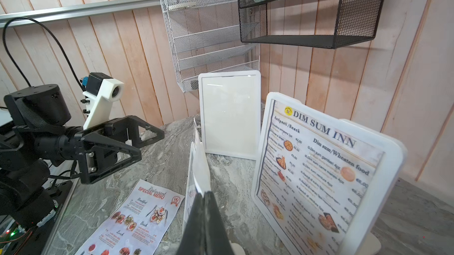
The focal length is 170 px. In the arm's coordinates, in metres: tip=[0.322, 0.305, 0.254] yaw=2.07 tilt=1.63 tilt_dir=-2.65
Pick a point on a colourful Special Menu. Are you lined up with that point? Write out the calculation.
Colourful Special Menu: pixel (128, 236)
Where the gripper would land, going straight down: (206, 202)
Gap right in the picture ~ -0.193 m
Gap up in the picture ~ 0.141 m, after correcting for the viewing angle (in raw pixels, the point is below the landing spot)
Picture right, in the arm's axes = (cos(yaw), sin(yaw)) = (cos(2.07), sin(2.07)) = (-0.479, 0.878)
Picture up, in the arm's axes = (-sin(yaw), cos(yaw)) = (-0.878, -0.479)
Move = gap right * picture right + gap up * picture up = -0.193 * (-0.479, 0.878) + 0.141 * (-0.878, -0.479) = (-0.031, -0.237) m
New position = tip + move = (0.322, 0.305) + (-0.031, -0.237) = (0.291, 0.068) m
Distance to move = sqrt((-0.031)**2 + (-0.237)**2) = 0.239 m
Lined up (within 0.02 m)? 0.239 >= 0.02, so no
